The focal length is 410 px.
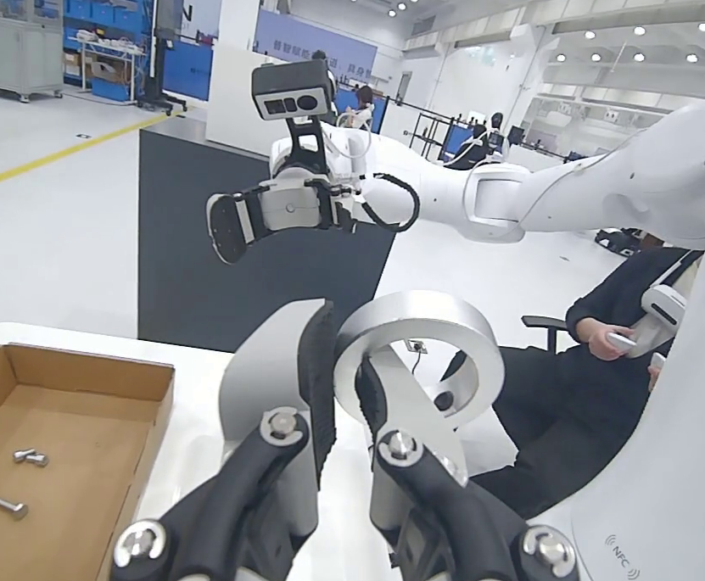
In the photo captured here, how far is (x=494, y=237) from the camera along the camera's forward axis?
64.6 cm

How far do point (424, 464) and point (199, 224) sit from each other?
4.011 ft

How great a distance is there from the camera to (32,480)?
404 millimetres

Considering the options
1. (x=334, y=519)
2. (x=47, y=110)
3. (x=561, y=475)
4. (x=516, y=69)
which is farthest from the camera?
(x=516, y=69)

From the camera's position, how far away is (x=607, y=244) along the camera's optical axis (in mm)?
5923

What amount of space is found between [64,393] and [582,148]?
7.612m

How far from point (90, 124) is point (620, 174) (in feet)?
18.362

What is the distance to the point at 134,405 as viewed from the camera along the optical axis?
1.756 ft

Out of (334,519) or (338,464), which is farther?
(338,464)

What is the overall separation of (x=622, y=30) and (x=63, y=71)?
780.3cm

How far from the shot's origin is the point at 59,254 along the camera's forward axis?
2.196 m

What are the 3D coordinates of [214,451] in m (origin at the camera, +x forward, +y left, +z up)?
(0.507, 0.182, -0.211)

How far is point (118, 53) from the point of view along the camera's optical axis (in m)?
5.631

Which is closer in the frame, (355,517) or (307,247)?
(355,517)

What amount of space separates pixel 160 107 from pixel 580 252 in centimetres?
640.8

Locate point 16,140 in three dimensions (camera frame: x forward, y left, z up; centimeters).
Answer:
(357.7, 300.0, 135.5)

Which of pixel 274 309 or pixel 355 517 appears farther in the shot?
pixel 274 309

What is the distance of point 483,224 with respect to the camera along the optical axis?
63.6 centimetres

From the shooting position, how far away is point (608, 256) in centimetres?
557.8

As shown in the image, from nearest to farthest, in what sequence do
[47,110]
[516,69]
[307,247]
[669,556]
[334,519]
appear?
[669,556], [334,519], [307,247], [47,110], [516,69]

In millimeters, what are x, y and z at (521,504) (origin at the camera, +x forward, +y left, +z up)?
(1000, -444, -556)

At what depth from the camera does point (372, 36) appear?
275.06 inches

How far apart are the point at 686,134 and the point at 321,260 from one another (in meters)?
0.981
